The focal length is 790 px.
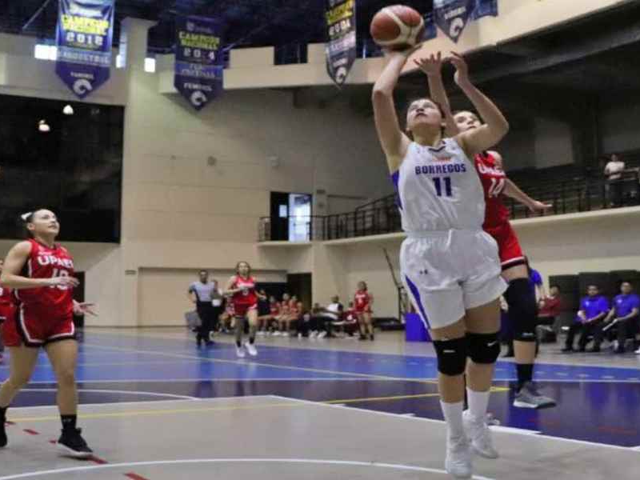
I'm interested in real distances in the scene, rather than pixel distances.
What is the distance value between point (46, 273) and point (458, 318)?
9.09 ft

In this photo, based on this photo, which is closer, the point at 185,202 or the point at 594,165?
the point at 594,165

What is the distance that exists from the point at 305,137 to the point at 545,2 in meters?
13.8

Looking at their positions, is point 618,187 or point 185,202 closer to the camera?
point 618,187

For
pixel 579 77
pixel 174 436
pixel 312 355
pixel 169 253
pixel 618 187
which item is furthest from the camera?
pixel 169 253

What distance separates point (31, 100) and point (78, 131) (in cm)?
192

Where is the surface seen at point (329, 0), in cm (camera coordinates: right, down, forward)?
(27, -692, 2278)

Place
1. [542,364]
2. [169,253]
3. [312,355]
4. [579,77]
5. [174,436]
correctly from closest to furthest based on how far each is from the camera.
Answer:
[174,436]
[542,364]
[312,355]
[579,77]
[169,253]

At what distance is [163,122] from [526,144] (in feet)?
45.7

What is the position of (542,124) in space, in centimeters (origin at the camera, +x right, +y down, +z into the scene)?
(835, -433, 2955)

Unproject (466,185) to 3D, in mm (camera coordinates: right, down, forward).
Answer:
(752, -282, 4064)

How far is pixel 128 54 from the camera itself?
28861mm

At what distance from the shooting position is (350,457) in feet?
15.0

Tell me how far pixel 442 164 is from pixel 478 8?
1919 centimetres

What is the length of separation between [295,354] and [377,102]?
37.8 ft

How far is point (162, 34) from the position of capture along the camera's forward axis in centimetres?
3564

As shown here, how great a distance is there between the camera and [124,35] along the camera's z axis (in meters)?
29.2

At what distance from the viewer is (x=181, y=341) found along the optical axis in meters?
19.9

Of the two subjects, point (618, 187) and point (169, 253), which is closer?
point (618, 187)

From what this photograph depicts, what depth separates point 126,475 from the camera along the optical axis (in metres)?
4.11

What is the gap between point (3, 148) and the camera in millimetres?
27509

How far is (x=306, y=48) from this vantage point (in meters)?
30.2

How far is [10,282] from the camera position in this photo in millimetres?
4891
